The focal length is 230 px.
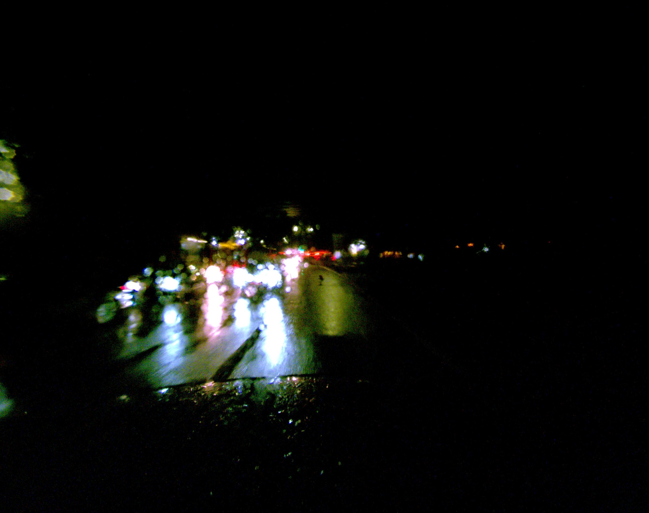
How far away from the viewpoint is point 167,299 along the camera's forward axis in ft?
29.3

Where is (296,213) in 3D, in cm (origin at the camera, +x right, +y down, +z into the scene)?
(-223, -348, 1737)

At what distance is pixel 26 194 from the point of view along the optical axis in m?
9.02

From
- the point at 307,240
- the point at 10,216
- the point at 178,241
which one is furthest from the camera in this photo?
the point at 307,240

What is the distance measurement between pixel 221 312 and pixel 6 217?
29.6 ft

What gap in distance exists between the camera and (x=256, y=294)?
33.7ft

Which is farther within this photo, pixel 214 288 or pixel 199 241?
pixel 199 241

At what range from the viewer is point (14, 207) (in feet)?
28.3

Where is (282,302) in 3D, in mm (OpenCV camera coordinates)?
(-1653, 1653, 8683)

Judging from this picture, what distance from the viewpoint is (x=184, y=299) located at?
1009 centimetres

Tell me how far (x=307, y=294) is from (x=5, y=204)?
11.8 meters

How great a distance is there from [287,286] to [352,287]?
3882 mm

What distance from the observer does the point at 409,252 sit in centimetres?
6574

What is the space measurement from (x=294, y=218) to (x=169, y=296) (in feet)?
39.7

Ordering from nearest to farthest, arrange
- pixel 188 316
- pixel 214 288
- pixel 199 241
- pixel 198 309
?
pixel 188 316
pixel 198 309
pixel 214 288
pixel 199 241

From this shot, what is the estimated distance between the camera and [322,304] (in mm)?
8166

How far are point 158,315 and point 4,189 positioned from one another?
25.8 feet

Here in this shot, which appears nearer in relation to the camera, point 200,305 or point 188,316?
point 188,316

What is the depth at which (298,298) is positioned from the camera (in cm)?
961

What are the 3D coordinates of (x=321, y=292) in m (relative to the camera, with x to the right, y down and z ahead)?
(-0.20, 1.58, 10.60)

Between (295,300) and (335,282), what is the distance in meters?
6.00

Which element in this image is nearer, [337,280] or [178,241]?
[337,280]

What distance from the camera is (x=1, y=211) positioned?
327 inches
